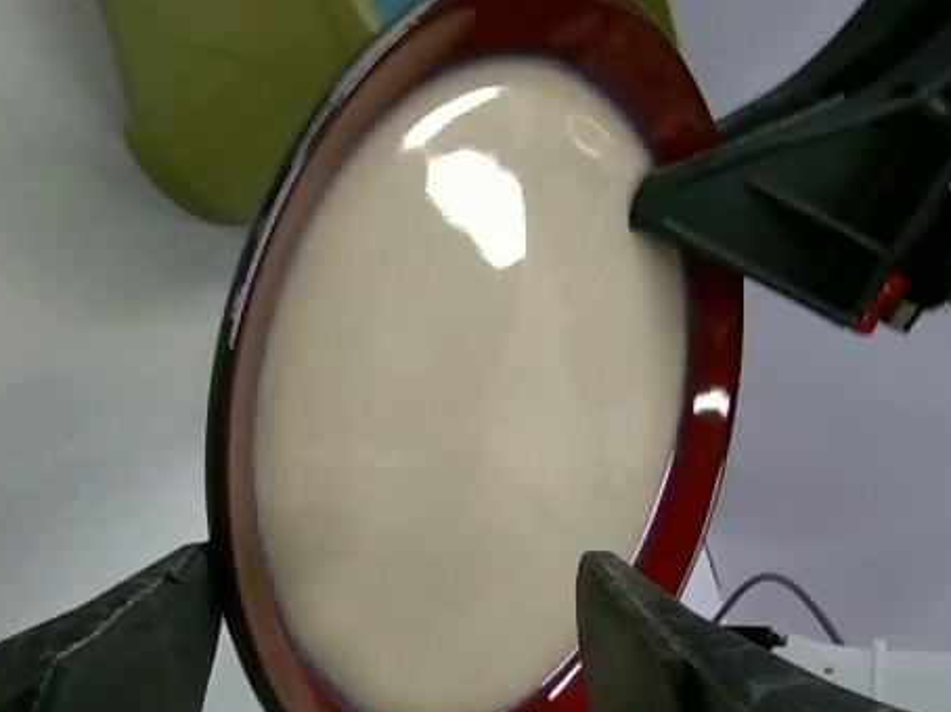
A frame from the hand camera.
> Is the plate at (x=476, y=382) located on the left relative to the gripper in this image?
no
> What's the forward offset of the plate at (x=476, y=382) from the fingertips along the tool axis?
6.8 cm
